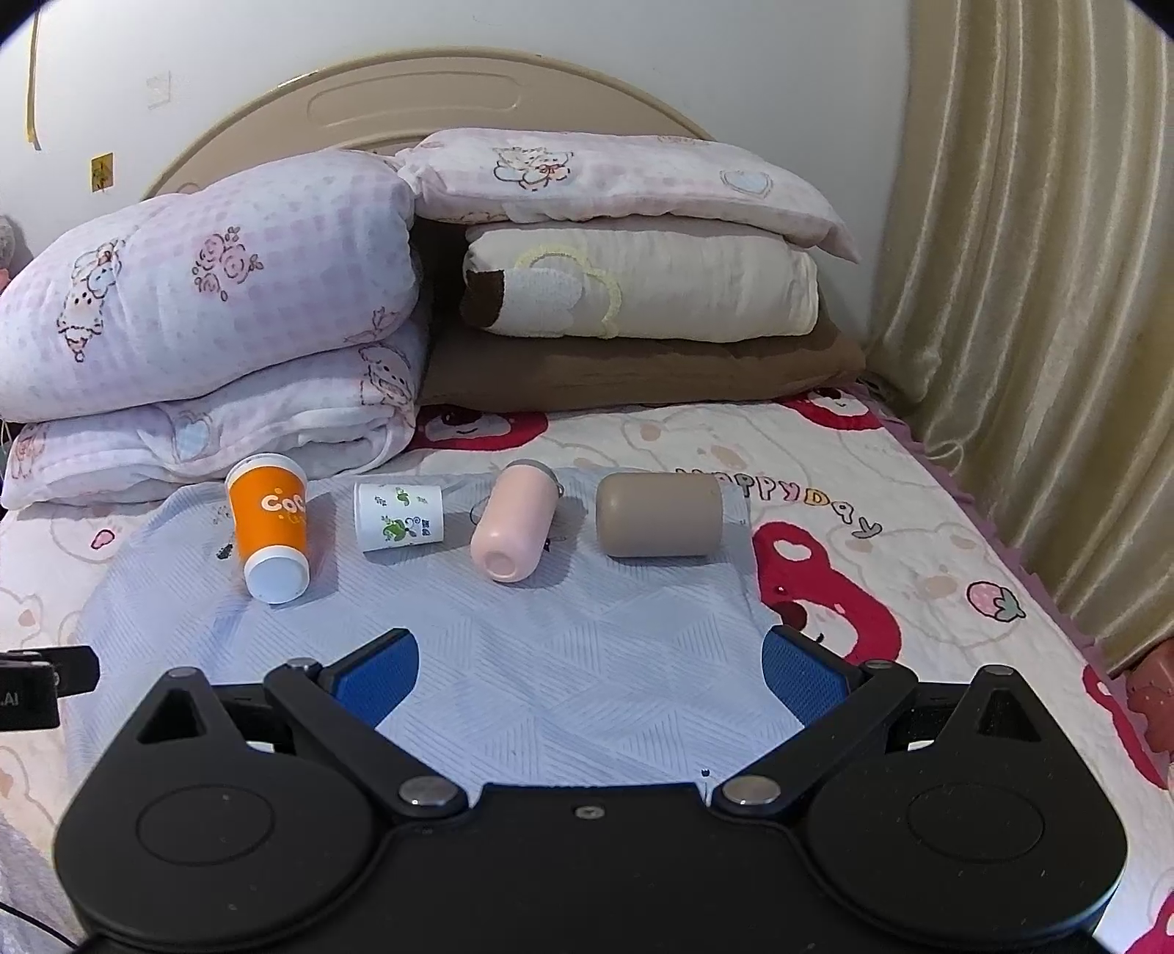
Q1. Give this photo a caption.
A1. Cups and a bottle lie in a row on a bed in front of a black gripper.

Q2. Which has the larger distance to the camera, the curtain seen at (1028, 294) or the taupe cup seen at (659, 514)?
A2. the curtain

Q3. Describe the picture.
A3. A black gripper with blue pads faces a row of cups and a pink bottle lying on a pale blue cloth on a bed, with folded bedding and pillows piled behind and a curtain on the right.

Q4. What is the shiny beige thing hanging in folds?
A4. It is a curtain.

